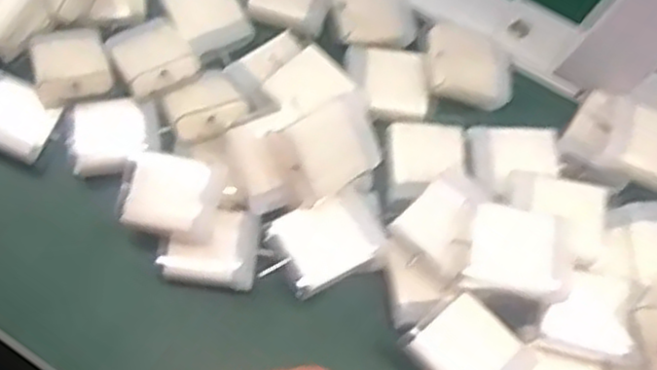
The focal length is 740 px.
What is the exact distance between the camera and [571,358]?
40.1cm

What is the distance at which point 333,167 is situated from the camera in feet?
1.22

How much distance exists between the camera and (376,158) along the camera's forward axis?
39.2 cm

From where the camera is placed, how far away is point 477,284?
14.69 inches

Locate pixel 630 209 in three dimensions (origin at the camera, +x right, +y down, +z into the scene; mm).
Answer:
(157, 14, 432)

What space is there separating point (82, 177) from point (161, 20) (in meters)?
0.11

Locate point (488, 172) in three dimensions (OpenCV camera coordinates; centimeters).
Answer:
(8.3, -0.6, 42.5)

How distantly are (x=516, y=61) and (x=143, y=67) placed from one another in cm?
22.4

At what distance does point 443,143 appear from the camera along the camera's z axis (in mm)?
431

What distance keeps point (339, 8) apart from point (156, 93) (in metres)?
0.12

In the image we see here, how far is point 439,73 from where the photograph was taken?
43.1cm

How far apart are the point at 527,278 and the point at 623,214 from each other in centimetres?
9.3

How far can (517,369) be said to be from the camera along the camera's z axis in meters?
0.37

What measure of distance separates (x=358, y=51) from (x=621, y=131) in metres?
0.14

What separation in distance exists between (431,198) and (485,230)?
35 mm

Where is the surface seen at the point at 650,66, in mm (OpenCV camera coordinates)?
(165, -62, 427)

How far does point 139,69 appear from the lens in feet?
1.30

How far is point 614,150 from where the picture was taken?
418 mm
